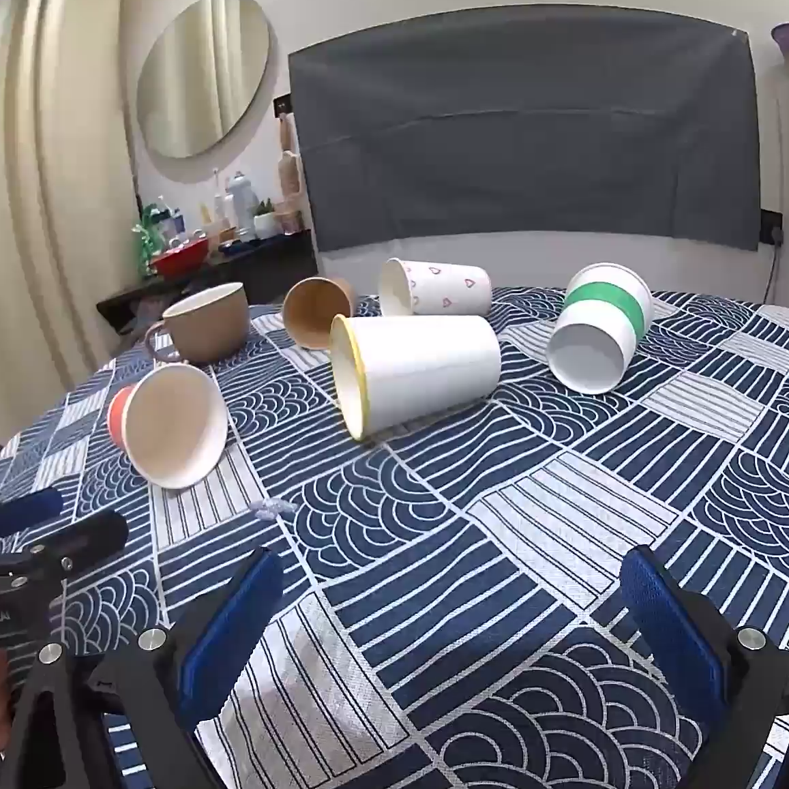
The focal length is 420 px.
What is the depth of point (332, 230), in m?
1.011
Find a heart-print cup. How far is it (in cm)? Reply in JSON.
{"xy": [411, 288], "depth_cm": 33.5}
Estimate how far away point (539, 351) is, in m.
0.336
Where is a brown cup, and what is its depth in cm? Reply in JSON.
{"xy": [309, 309], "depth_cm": 39.2}
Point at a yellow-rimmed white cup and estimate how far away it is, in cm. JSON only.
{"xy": [396, 368], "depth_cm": 21.7}
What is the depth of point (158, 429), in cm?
20.9
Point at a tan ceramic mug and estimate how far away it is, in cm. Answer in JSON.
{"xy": [206, 324], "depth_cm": 37.5}
